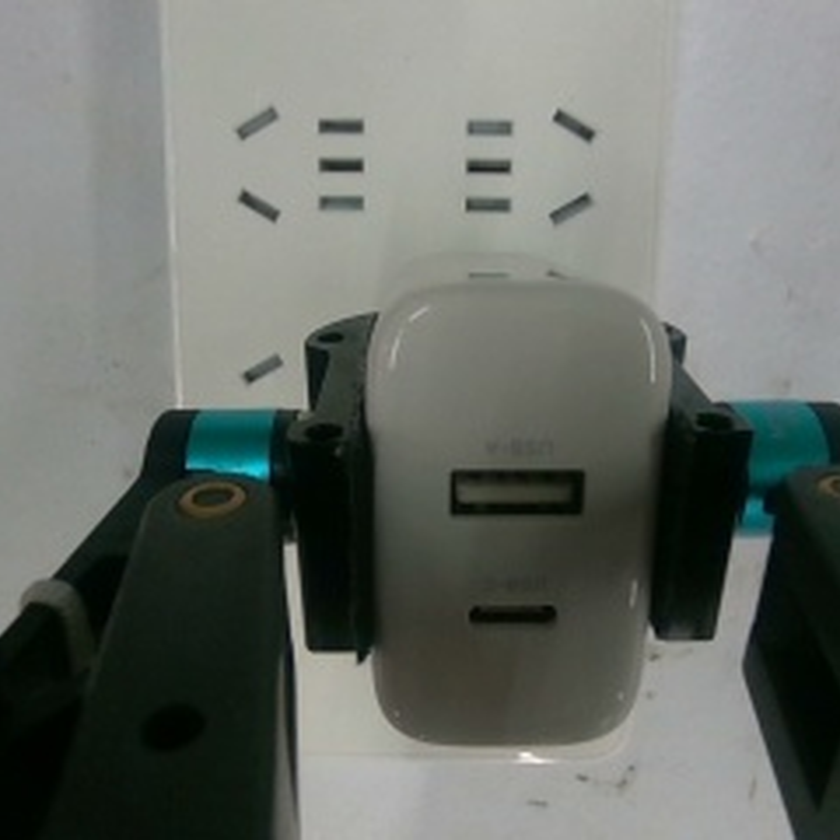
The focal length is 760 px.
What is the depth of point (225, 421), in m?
0.092
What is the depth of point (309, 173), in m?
0.130
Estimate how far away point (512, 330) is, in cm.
8.5
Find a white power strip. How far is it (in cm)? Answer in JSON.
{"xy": [397, 131], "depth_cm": 12.9}
